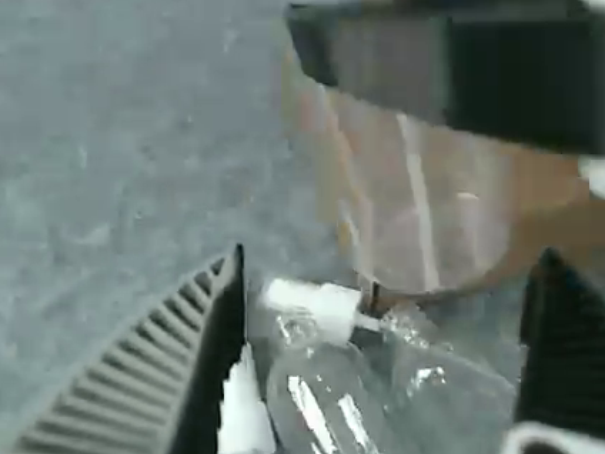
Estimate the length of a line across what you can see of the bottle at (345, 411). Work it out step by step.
Real size ≈ 4.4 cm
Edges: (282, 444), (386, 391)
Size in pixels = √((386 − 282)² + (444 − 391)²) = 117 px
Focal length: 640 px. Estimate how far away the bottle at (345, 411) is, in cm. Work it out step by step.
Depth = focal length × real size / size in pixels = 640 × 4.4 / 117 = 24.1 cm
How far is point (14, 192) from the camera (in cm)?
31.7
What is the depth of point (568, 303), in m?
0.106
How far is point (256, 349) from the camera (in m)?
0.259
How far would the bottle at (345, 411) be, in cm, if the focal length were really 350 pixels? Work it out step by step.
Depth = focal length × real size / size in pixels = 350 × 4.4 / 117 = 13.2 cm
